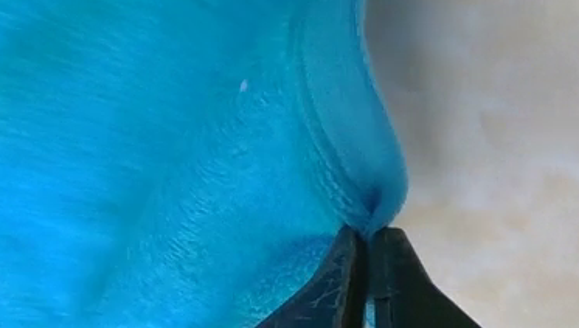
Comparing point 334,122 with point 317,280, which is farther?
point 334,122

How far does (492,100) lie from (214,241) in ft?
0.293

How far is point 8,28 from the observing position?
0.641 feet

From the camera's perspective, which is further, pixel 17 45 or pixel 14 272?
pixel 14 272

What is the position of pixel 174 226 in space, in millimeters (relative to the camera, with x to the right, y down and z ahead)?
(-33, 18, 207)

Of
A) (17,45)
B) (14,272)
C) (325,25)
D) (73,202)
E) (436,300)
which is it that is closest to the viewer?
(436,300)

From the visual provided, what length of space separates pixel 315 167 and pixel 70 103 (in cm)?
7.6

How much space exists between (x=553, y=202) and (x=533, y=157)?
0.050 ft

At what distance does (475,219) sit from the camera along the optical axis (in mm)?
188

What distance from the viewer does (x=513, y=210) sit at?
184mm

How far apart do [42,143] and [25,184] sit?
0.056 feet

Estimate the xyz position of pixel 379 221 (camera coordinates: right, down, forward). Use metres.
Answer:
(0.023, 0.014, 0.165)

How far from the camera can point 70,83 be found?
0.653ft

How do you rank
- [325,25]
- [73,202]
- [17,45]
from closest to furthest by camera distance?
[325,25], [17,45], [73,202]

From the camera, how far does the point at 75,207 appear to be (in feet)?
0.723

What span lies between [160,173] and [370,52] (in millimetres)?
73

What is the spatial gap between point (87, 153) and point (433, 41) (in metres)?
0.108

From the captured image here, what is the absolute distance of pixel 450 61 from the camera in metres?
0.169

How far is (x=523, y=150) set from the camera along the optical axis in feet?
0.572

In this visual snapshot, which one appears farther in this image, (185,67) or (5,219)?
(5,219)

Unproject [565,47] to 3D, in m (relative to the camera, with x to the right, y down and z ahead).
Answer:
(0.069, -0.029, 0.159)

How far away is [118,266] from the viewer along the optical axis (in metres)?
0.225

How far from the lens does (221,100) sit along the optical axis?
0.187 meters
